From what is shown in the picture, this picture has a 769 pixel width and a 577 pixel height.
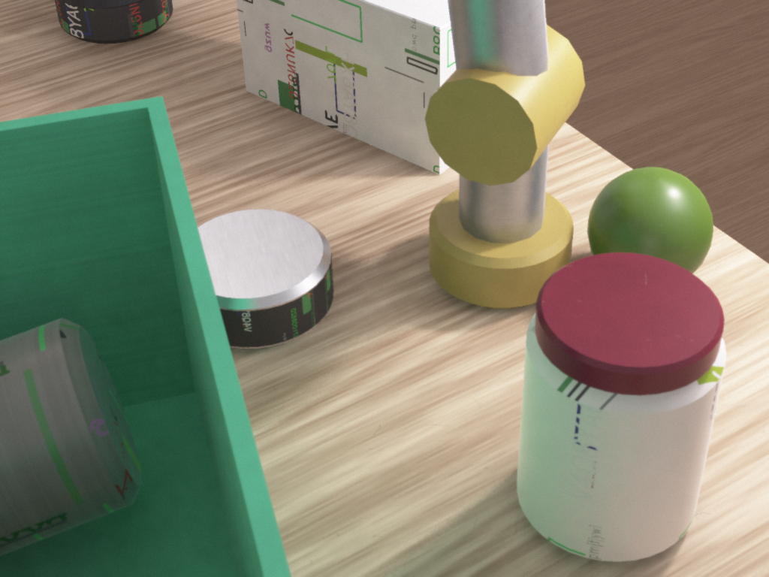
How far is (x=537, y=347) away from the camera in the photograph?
1.686 ft

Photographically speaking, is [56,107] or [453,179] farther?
[56,107]

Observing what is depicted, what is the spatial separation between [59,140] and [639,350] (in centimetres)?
25.3

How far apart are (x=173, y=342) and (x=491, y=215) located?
0.178 m

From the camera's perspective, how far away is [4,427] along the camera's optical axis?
48.9 cm

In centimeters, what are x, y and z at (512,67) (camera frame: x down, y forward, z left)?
(-10.6, 60.8, -6.2)

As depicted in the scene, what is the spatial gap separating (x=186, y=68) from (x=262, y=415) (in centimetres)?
35.4

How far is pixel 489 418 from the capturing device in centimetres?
62.3

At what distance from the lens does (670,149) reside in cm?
246.6

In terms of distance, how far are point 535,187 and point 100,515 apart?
11.01 inches

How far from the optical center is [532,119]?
0.604m

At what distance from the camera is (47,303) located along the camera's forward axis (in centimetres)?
57.9

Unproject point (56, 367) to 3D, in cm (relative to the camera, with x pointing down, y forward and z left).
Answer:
(3.1, 49.7, 12.9)

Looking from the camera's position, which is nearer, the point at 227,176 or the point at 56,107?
the point at 227,176

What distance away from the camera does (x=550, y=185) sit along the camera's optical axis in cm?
77.4

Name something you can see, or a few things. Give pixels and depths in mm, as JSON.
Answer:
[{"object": "jar", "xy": [618, 404], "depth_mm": 489}, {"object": "ball", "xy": [652, 218], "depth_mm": 650}]

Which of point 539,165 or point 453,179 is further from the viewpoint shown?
point 453,179

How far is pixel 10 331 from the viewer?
58.3cm
